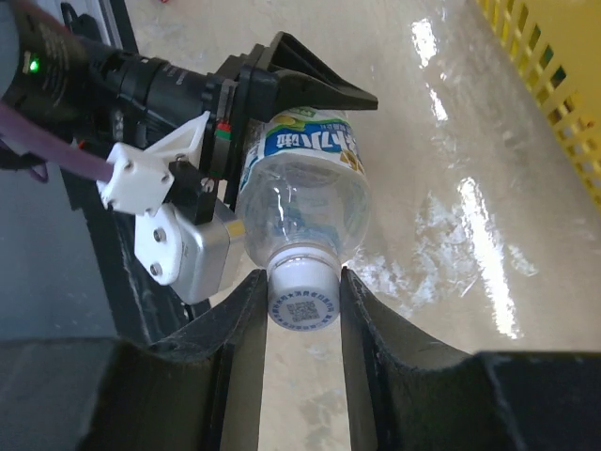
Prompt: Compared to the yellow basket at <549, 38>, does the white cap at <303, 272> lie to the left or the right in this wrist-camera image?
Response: left

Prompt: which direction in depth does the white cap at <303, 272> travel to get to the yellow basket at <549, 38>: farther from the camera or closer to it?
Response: farther

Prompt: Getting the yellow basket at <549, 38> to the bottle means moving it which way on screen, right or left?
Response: left

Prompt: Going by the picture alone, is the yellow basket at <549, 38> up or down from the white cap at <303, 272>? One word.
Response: up

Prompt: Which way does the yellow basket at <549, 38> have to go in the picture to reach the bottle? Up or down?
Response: down

